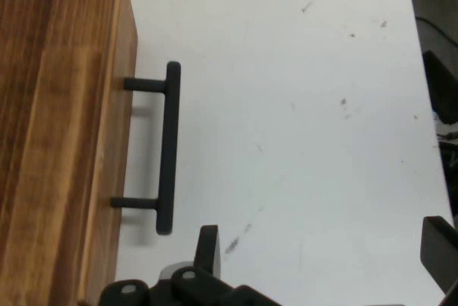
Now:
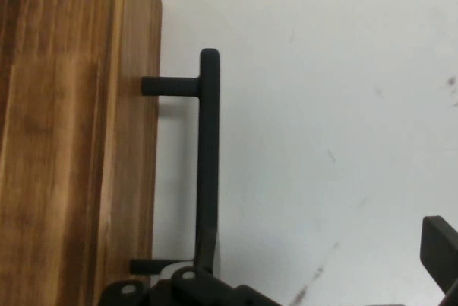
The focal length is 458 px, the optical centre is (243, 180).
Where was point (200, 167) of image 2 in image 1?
[164, 136]
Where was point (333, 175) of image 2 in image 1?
[260, 161]
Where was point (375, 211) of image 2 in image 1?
[289, 186]
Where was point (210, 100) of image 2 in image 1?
[173, 96]
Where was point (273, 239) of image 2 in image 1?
[214, 204]
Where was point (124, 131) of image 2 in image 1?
[114, 103]
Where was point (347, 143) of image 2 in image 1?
[270, 140]
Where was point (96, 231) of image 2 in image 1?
[96, 157]
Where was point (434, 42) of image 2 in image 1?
[332, 76]
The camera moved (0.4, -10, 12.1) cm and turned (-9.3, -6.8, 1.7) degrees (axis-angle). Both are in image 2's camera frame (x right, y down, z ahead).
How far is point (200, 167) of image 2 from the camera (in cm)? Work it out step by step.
Same point in image 1: (164, 136)
Lens distortion: small
Corrected for the turn = (164, 136) rotated by (9.3, 6.8, -1.7) degrees = (215, 62)
Shift in y = 62 − 167 = -105 px
Pixels from centre = 62 − 180 = -118 px
Depth = (focal length × move down − pixels from centre × move ahead) ÷ shift = (458 × (-10) − (-118) × 12.1) ÷ (-105) = (-4580 − (-1427.8)) ÷ (-105) = -3152.2 ÷ (-105) = 30.0 cm
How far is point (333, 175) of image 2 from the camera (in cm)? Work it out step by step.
Same point in image 1: (260, 161)
Lens distortion: small
Corrected for the turn = (260, 161) rotated by (9.3, 6.8, -1.7) degrees = (314, 83)
Shift in y = 83 − 175 = -92 px
Pixels from centre = 83 − 180 = -97 px
Depth = (focal length × move down − pixels from centre × move ahead) ÷ shift = (458 × (-10) − (-97) × 12.1) ÷ (-92) = (-4580 − (-1173.7)) ÷ (-92) = -3406.3 ÷ (-92) = 37.0 cm
